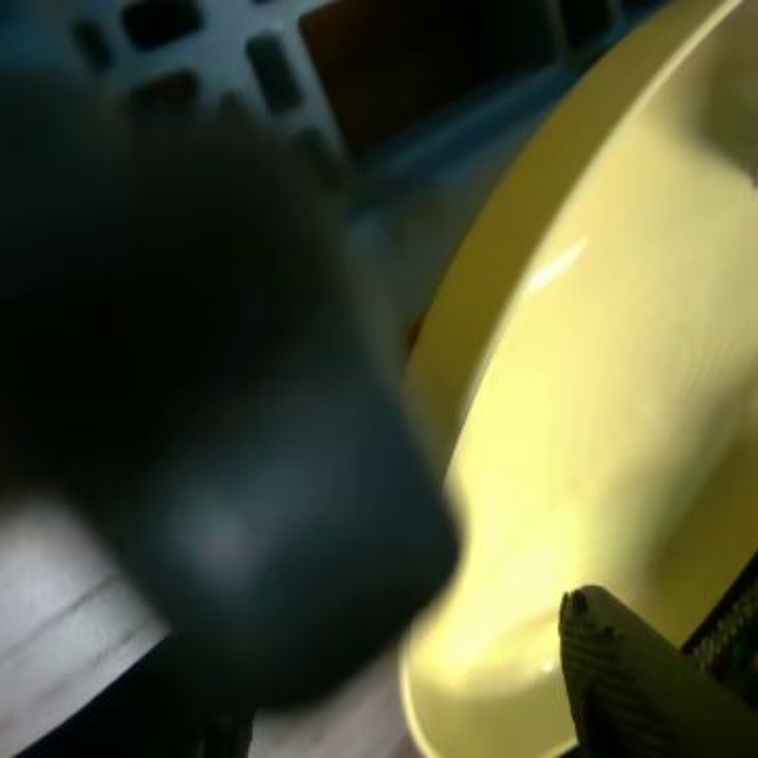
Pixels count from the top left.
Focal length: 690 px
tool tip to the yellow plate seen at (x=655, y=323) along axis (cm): 7.5
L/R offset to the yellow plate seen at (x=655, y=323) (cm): right: 5.8
